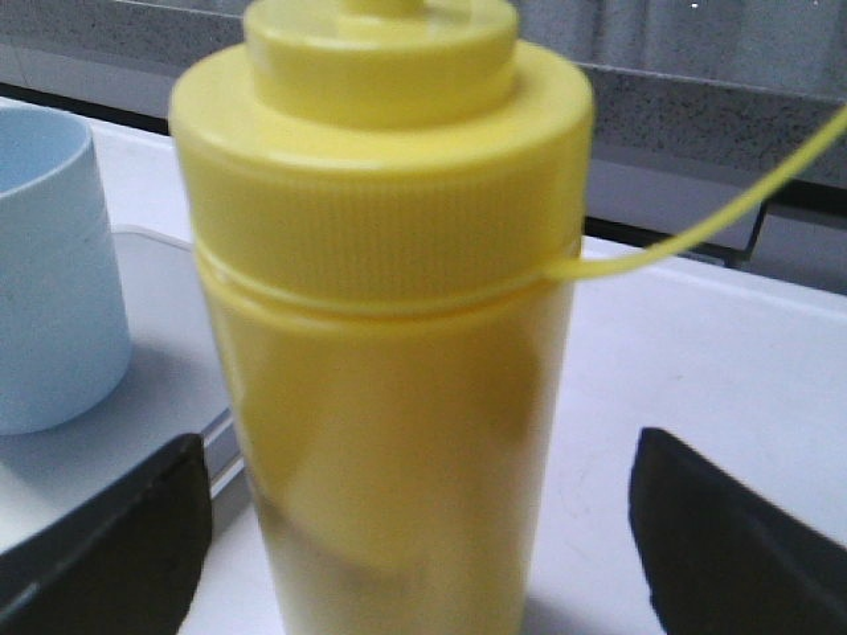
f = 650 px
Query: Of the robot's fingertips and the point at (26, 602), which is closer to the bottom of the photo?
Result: The point at (26, 602)
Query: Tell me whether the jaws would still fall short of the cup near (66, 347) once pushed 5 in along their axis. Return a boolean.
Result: False
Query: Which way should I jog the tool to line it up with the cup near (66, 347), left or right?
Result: Left
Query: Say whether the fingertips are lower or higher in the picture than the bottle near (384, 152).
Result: Lower
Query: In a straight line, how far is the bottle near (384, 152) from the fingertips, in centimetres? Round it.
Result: 6 cm
